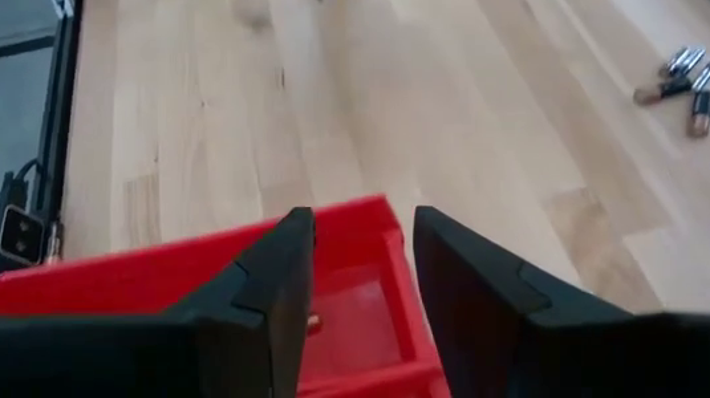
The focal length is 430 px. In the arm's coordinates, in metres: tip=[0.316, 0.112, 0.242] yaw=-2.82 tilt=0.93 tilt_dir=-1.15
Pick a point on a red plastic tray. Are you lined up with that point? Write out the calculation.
Red plastic tray: at (369, 353)
Going straight down, the gripper lands at: (384, 358)
Gap right in the picture ≈ -0.010 m
Gap up in the picture ≈ 0.003 m
Picture right, in the arm's axes = (cos(yaw), sin(yaw)) = (cos(-2.82), sin(-2.82)) = (-0.949, -0.316)
Picture up, in the arm's axes = (-sin(yaw), cos(yaw)) = (0.316, -0.949)
Move = gap right * picture right + gap up * picture up = -0.010 * (-0.949, -0.316) + 0.003 * (0.316, -0.949) = (0.010, 0.000) m
Target = tip + move = (0.316, 0.112) + (0.010, 0.000) = (0.326, 0.112) m
Distance to move = sqrt(0.010^2 + 0.000^2) = 0.010 m
Lined up (within 0.02 m)? 0.010 < 0.02, so yes
